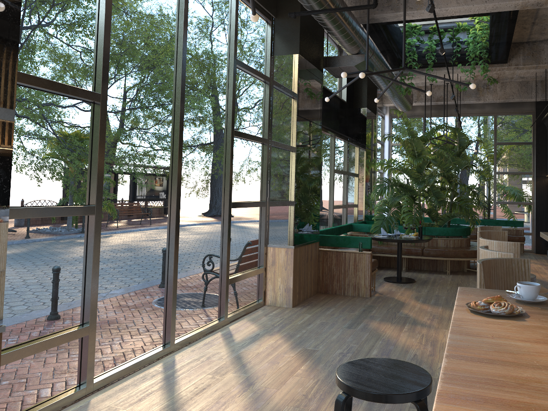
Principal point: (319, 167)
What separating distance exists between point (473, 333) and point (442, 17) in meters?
6.17

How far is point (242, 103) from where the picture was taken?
5.66 m

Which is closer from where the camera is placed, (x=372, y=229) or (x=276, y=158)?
(x=276, y=158)

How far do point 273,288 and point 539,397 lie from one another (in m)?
5.33

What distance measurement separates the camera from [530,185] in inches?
505

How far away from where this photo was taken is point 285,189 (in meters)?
6.16

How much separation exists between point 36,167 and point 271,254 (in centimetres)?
354

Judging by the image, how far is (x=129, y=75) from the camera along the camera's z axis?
3823 mm

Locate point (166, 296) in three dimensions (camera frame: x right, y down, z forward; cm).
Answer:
(-138, 117, 430)

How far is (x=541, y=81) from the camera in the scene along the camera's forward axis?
12064 millimetres

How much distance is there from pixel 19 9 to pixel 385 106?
1189 cm

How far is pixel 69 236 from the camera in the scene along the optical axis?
10.7 feet

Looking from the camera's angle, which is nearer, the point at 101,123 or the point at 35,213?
the point at 35,213

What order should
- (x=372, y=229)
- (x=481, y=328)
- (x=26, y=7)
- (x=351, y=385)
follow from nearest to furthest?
(x=481, y=328) < (x=351, y=385) < (x=26, y=7) < (x=372, y=229)

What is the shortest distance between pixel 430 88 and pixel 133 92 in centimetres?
1026

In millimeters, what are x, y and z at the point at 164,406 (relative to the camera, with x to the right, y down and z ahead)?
(-1047, 1621, 3222)

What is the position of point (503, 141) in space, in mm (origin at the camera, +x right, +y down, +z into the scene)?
(5070, -715, 13097)

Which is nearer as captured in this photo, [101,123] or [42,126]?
[42,126]

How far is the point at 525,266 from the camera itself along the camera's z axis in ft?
9.09

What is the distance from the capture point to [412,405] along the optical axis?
10.9ft

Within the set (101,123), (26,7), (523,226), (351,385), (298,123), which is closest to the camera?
(351,385)

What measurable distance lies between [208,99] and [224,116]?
351 mm

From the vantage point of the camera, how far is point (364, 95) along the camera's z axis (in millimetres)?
10030
